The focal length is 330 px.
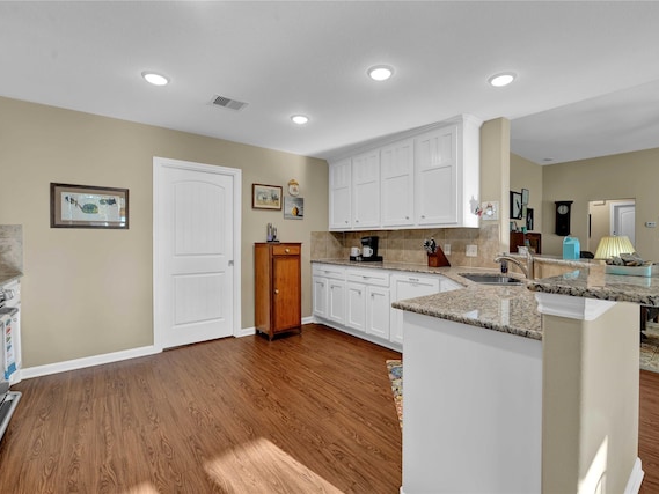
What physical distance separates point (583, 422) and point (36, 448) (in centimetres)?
271

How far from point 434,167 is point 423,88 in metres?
1.01

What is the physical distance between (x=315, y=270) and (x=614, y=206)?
656cm

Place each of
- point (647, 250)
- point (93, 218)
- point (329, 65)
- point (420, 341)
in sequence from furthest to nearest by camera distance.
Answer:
point (647, 250) > point (93, 218) > point (329, 65) > point (420, 341)

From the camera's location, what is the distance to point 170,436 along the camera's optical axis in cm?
205

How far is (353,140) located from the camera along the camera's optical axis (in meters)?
3.98

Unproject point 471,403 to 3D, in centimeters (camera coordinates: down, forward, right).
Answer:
(59, 124, 54)

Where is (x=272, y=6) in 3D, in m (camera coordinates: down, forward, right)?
(-1.22, 1.69, -0.29)

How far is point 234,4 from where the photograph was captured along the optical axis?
1.68 metres

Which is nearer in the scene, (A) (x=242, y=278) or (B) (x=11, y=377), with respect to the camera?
(B) (x=11, y=377)

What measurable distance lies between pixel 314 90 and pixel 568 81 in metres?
1.89

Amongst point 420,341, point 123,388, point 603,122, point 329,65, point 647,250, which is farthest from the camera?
point 647,250

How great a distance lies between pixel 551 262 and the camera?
2.41m

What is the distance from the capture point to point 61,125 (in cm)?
305

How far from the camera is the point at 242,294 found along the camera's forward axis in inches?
163

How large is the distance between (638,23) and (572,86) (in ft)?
2.45

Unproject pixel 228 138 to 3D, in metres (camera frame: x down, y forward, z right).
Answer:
(-1.27, 3.91, -1.17)

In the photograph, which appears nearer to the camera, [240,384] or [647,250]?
[240,384]

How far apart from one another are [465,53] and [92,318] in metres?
3.81

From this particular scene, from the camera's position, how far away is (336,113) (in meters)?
3.13

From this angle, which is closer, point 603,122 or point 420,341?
point 420,341

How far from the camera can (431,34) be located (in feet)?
6.21

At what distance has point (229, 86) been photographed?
102 inches
